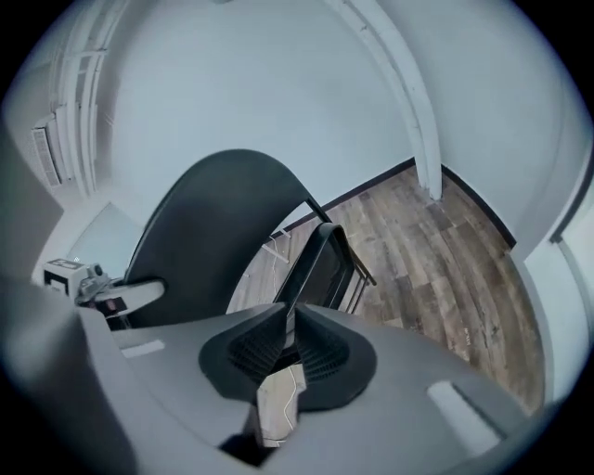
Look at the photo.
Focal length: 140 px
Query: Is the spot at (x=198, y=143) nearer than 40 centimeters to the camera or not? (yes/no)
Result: no
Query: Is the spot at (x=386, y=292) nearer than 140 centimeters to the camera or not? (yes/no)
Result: yes
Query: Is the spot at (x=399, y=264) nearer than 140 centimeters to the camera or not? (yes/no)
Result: yes
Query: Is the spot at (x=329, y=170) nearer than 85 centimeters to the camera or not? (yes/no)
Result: no
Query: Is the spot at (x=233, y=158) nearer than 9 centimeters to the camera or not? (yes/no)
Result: no
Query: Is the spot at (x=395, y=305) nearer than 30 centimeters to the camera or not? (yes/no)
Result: no
